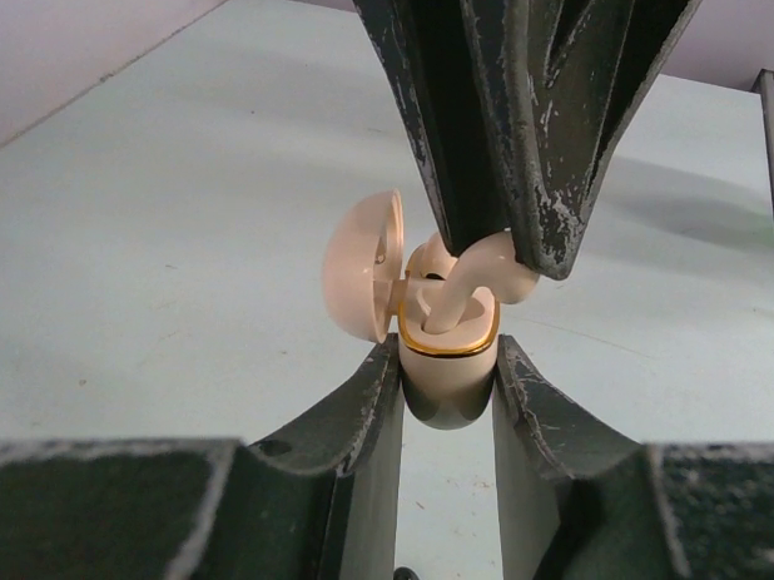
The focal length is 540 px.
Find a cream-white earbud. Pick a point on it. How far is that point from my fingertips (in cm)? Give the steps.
Where the fingertips would meet: pixel (454, 349), depth ≈ 14.9 cm
Cream-white earbud: pixel (450, 292), depth ≈ 11.3 cm
Ahead = object depth - fingertip depth = 11.3 - 14.9 = -3.6 cm
Right of the fingertips ≈ 0.0 cm
Down from the fingertips ≈ -1.6 cm
Distance = sqrt(ahead^2 + right^2 + down^2) = sqrt((-3.6)^2 + 0.0^2 + (-1.6)^2) = 3.9 cm
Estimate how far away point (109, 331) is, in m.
0.374
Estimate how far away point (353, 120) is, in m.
0.558
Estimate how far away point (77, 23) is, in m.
0.550
